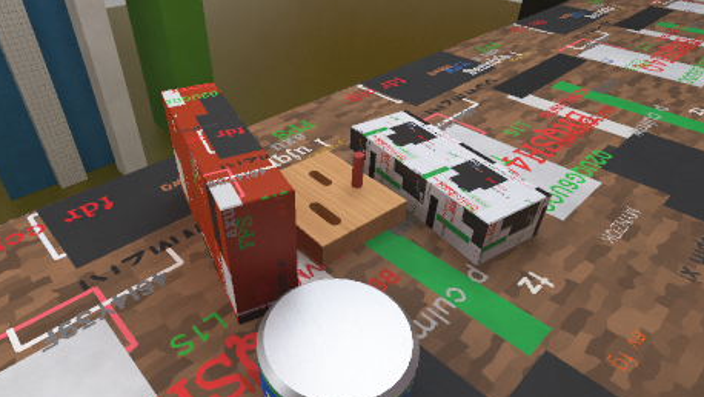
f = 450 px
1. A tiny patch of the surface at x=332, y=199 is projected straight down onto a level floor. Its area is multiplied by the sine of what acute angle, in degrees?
89 deg
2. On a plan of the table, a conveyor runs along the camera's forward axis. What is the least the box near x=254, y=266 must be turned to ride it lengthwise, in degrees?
31 deg
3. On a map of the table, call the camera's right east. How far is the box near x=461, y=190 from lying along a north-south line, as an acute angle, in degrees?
37 deg
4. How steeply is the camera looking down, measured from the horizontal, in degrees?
36 deg
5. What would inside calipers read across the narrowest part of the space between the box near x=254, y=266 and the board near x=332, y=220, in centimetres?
0.7 cm
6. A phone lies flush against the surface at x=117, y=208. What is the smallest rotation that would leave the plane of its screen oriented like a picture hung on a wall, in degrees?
90 deg
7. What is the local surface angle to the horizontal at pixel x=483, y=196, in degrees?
0 deg
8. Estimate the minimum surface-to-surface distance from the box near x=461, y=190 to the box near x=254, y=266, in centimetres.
11.2 cm
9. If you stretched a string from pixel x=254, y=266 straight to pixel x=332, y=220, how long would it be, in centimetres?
10.1 cm
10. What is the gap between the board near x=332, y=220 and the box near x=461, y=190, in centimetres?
1.0 cm
